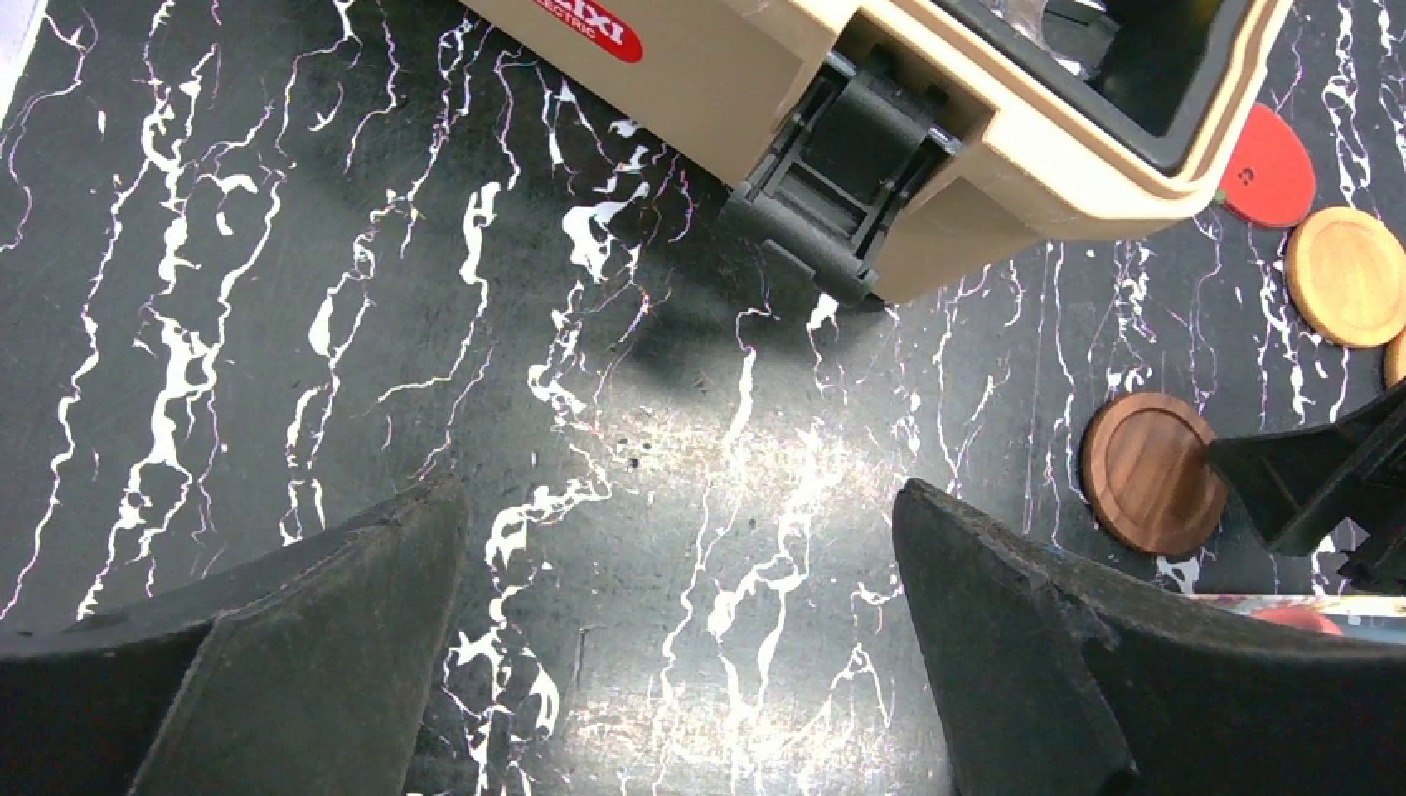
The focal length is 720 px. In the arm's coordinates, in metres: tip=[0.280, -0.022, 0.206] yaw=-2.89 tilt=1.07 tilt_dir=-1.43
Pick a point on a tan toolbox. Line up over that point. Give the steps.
Tan toolbox: at (1066, 158)
Going straight down, the gripper lands at: (599, 515)
Gap right in the image: about 0.117 m
Gap up in the image: about 0.098 m
Image right, in the arm's axes = (cos(yaw), sin(yaw)) = (cos(-2.89), sin(-2.89)) = (-0.969, -0.249)
Image up, in the arm's axes = (-sin(yaw), cos(yaw)) = (0.249, -0.969)
Move = gap right * image right + gap up * image up = 0.117 * (-0.969, -0.249) + 0.098 * (0.249, -0.969) = (-0.089, -0.124) m
Target = tip + move = (0.280, -0.022) + (-0.089, -0.124) = (0.191, -0.146) m
Distance to move = sqrt((-0.089)^2 + (-0.124)^2) = 0.153 m
Lined up already (within 0.02 m)? 0.153 >= 0.02, so no
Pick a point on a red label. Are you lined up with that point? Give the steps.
Red label: at (602, 32)
Going straight down, the gripper lands at: (599, 515)
Gap right in the image: about -0.010 m
Gap up in the image: about 0.201 m
Image right, in the arm's axes = (cos(yaw), sin(yaw)) = (cos(-2.89), sin(-2.89)) = (-0.969, -0.249)
Image up, in the arm's axes = (-sin(yaw), cos(yaw)) = (0.249, -0.969)
Move = gap right * image right + gap up * image up = -0.010 * (-0.969, -0.249) + 0.201 * (0.249, -0.969) = (0.060, -0.192) m
Target = tip + move = (0.280, -0.022) + (0.060, -0.192) = (0.340, -0.214) m
Distance to move = sqrt(0.060^2 + (-0.192)^2) = 0.201 m
Lined up (within 0.02 m)? 0.201 >= 0.02, so no
